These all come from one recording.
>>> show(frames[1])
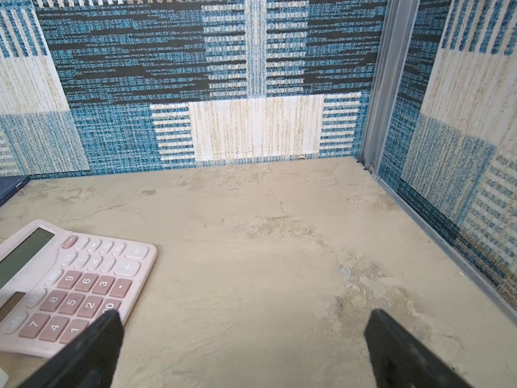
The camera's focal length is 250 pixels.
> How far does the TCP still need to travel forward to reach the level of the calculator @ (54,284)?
11.3 centimeters
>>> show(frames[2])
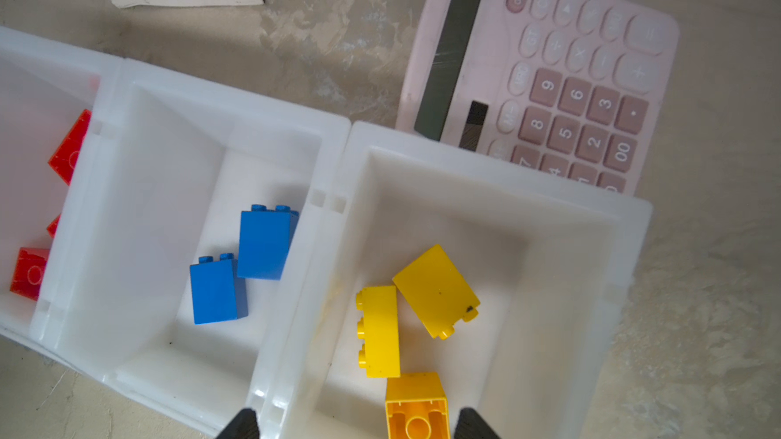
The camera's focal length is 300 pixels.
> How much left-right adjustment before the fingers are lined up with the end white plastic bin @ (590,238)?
10.0 centimeters to the right
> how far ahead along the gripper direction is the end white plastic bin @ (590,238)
5.4 centimeters
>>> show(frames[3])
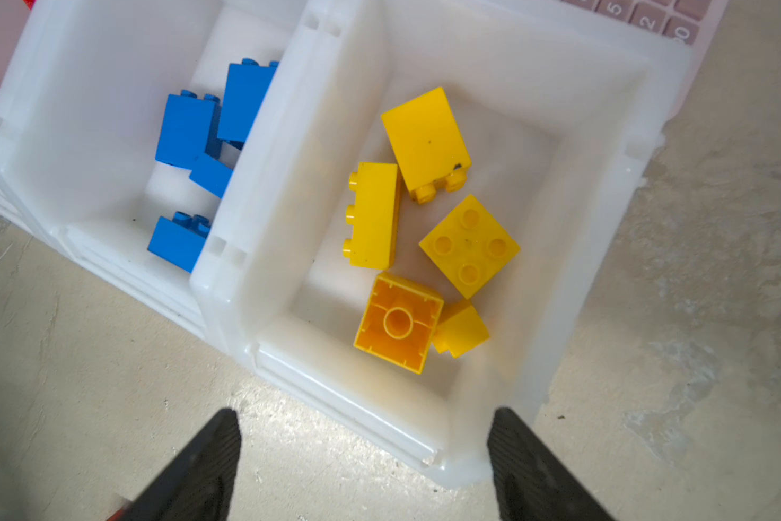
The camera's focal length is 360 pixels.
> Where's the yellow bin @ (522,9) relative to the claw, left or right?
Right
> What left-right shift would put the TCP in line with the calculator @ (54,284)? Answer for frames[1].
17.8 centimeters to the left
